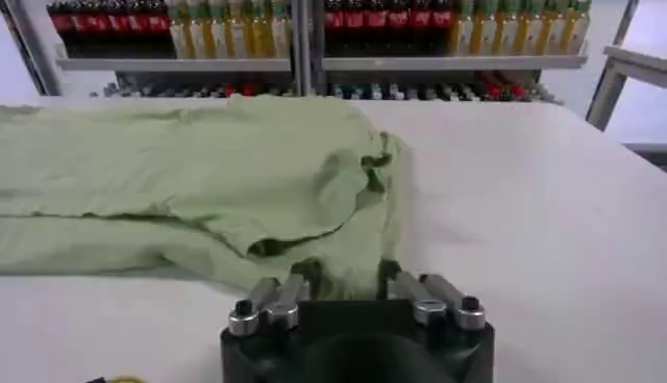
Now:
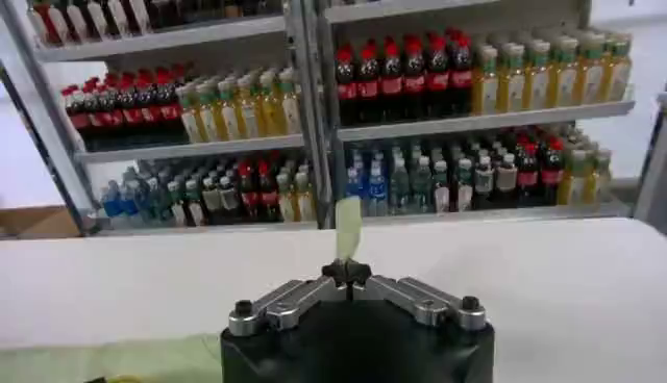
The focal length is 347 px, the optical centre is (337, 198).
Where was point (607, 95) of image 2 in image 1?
[565, 48]
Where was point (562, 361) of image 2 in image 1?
[479, 156]
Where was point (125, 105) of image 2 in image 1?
[112, 10]
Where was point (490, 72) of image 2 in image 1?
[467, 15]
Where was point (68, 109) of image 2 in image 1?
[49, 9]
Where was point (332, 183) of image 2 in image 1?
hidden
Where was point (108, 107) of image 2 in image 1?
[93, 11]
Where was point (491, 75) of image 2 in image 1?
[468, 18]
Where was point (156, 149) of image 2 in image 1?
[141, 61]
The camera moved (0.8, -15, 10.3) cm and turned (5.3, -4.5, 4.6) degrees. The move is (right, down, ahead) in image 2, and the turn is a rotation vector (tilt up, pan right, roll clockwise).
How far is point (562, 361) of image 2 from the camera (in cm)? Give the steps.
In image 1: (479, 156)
Lens distortion: small
Without the rotation = (479, 156) rotated by (-5.3, 4.5, -4.6) degrees = (508, 175)
Disparity in y = 175 - 361 = -186 px
Pixels from centre = 175 - 198 = -23 px
Depth = (focal length * move down - pixels from centre * move ahead) / disparity = (347 * (-15) - (-23) * 10.3) / (-186) = (-5205 - (-236.9)) / (-186) = -4968.1 / (-186) = 26.7 cm
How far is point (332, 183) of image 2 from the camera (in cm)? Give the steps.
In image 1: hidden, so can't triangulate
Estimated depth: about 120.7 cm
